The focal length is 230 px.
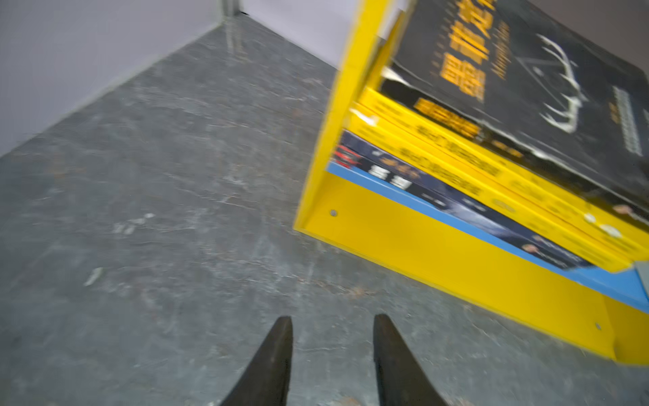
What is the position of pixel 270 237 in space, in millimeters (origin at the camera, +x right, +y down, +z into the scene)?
(-73, 44, 284)

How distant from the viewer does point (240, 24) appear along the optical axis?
0.46 metres

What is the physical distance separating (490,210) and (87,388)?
1.139 ft

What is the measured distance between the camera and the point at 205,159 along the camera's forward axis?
30.9 cm

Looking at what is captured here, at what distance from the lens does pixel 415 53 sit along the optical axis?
131 mm

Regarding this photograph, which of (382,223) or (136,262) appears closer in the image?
(136,262)

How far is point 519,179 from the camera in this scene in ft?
0.45

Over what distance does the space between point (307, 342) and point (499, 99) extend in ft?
0.85

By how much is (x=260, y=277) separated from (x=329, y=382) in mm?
124

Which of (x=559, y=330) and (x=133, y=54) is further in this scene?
(x=133, y=54)

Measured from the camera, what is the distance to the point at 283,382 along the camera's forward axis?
0.08 m

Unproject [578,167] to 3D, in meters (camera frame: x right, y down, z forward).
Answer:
(0.146, -0.018, 0.133)

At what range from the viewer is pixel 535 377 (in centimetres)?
29.2

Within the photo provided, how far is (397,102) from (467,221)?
0.11 metres

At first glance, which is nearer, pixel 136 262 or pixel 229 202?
pixel 136 262

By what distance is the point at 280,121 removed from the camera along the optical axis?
37.3 centimetres

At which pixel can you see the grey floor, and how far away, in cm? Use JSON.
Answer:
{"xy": [175, 211], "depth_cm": 27.0}

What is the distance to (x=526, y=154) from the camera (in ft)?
0.43
